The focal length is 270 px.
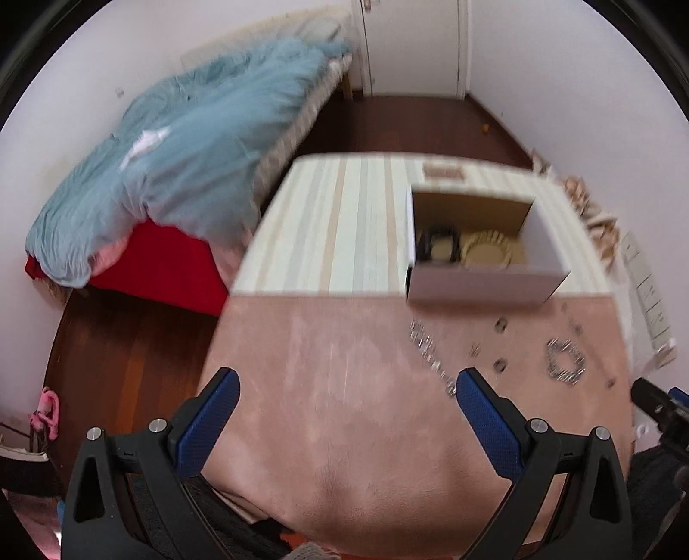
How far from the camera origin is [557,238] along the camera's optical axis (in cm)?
31.5

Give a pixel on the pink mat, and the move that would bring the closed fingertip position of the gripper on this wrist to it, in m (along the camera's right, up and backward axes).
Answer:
(336, 387), offset (-0.009, -0.060, -0.121)

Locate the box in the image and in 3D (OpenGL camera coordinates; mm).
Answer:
(482, 283), at (137, 9, -241)

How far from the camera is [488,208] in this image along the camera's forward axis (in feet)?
0.964

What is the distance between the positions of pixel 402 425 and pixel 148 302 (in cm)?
116.0

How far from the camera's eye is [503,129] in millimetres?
1287

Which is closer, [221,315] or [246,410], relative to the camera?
[246,410]

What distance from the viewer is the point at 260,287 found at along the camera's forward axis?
0.327 m

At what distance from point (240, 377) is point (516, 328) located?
12.41 inches

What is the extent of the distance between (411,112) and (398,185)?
1699mm

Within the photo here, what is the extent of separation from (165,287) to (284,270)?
18.33 inches

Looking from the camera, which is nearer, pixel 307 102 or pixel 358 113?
pixel 307 102

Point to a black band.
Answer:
[436, 246]

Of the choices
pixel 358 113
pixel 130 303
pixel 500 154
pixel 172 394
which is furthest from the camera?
pixel 358 113

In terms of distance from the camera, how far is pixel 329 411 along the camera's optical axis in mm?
239

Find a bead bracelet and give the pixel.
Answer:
[491, 249]

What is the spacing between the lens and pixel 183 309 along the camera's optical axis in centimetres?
88.6

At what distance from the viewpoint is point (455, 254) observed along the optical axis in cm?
30.2

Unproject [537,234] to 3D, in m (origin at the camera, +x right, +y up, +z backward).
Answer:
(0.243, 0.073, -0.267)

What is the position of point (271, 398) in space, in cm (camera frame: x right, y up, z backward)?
(-7.7, -10.9, -25.1)

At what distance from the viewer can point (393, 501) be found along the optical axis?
7.22 inches
